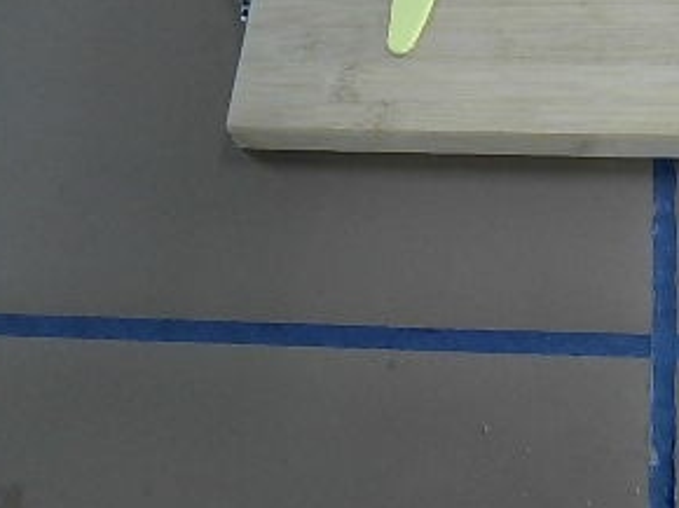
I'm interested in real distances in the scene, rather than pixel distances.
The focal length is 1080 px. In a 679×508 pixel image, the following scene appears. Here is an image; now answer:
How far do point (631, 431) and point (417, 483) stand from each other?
0.275ft

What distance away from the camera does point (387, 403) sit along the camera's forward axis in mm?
427

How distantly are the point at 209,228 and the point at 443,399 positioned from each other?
0.131 m

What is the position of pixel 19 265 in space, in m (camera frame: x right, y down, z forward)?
(-0.137, 0.006, 0.496)

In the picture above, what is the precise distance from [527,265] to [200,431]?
148 mm

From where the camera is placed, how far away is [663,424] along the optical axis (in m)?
0.395

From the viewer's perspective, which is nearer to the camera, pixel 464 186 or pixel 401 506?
pixel 401 506

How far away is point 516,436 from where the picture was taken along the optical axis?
0.408 m

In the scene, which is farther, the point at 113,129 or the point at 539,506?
the point at 113,129

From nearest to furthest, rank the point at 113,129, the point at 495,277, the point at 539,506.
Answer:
the point at 539,506, the point at 495,277, the point at 113,129

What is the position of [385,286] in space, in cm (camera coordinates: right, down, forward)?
(1.9, 1.4, 44.9)

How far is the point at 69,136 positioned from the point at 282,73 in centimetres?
10.6

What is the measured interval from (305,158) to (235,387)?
0.107 m

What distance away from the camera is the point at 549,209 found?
1.462 ft

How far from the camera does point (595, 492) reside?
39.1 cm

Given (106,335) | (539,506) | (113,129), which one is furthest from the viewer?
(113,129)

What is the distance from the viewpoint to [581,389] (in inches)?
16.11

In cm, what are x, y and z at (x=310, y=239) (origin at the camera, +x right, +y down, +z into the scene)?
(-1.2, -0.6, 46.7)

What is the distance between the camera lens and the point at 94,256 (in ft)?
1.606

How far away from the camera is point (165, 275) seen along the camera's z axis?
0.477 metres

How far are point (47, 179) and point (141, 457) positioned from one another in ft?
0.470

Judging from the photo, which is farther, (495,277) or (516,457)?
(495,277)

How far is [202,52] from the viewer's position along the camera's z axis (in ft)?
1.716
